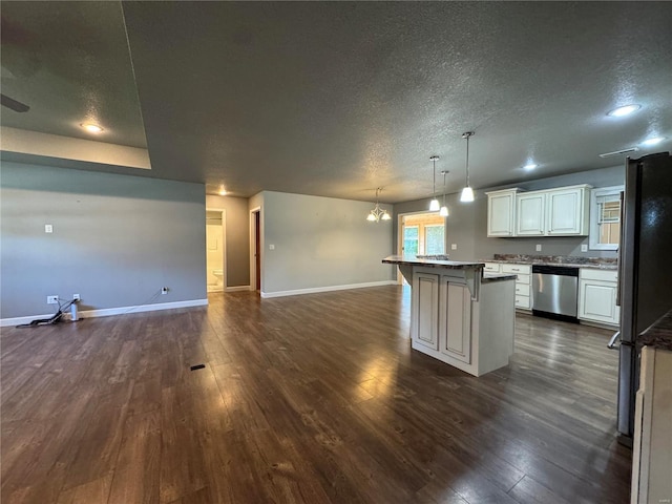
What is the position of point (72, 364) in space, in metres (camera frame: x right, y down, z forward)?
(-2.66, 1.14, 2.80)

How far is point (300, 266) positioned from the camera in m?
6.68

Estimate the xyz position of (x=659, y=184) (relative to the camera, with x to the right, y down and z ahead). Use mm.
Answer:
(1933, -404, 1652)

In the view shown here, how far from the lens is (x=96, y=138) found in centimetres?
389

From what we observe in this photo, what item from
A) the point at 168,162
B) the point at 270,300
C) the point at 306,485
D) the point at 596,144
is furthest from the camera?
the point at 270,300

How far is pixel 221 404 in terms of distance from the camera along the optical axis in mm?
2104

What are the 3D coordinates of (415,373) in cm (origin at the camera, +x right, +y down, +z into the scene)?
(74, 114, 260)

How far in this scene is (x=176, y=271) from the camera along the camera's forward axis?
5.35 metres

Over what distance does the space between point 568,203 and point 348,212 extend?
4515mm

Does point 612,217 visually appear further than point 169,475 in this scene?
Yes

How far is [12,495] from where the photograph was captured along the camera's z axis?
133 centimetres

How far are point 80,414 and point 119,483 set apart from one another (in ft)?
3.07

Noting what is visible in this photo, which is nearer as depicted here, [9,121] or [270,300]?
[9,121]

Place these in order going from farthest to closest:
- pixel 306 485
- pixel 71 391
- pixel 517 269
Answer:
pixel 517 269 → pixel 71 391 → pixel 306 485

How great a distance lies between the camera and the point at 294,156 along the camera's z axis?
3.81 meters

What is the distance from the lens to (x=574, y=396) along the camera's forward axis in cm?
220

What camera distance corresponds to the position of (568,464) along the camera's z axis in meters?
1.52

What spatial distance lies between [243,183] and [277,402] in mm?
4376

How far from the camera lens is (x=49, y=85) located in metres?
2.51

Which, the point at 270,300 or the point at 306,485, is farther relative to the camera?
the point at 270,300

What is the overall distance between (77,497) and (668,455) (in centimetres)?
241

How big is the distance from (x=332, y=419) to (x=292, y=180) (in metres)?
4.16

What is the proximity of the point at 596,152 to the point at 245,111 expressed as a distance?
438 centimetres
